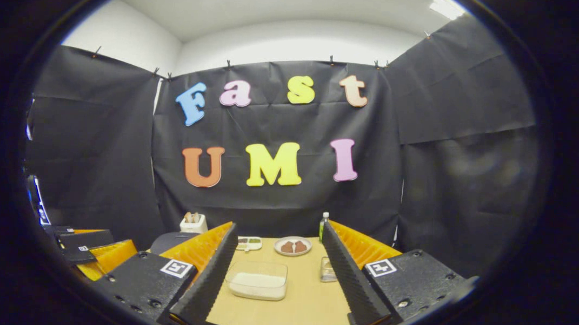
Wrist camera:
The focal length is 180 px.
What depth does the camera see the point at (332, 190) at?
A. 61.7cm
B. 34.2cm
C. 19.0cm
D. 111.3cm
D. 111.3cm
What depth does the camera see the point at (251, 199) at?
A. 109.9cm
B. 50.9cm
A. 109.9cm
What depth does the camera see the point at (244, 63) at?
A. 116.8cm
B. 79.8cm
A. 116.8cm
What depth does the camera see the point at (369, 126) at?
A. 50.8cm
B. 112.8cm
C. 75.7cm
B. 112.8cm
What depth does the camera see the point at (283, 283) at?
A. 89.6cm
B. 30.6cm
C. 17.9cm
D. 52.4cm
D. 52.4cm
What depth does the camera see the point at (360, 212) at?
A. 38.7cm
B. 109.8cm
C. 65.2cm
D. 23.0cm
B. 109.8cm
